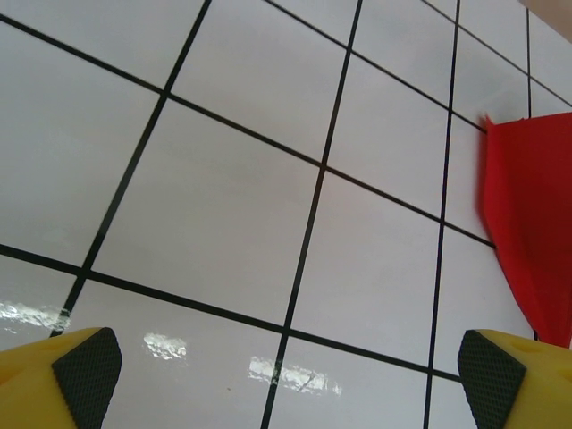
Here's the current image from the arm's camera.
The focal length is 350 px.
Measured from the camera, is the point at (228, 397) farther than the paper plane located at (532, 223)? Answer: No.
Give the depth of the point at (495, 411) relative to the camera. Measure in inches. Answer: Maybe 3.1 in.
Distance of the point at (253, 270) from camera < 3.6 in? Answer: No.
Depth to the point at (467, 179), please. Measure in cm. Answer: It's about 27.4 cm away.
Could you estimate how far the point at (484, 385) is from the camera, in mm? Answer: It's about 82 mm away.
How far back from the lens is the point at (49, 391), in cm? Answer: I'd say 6.8 cm.
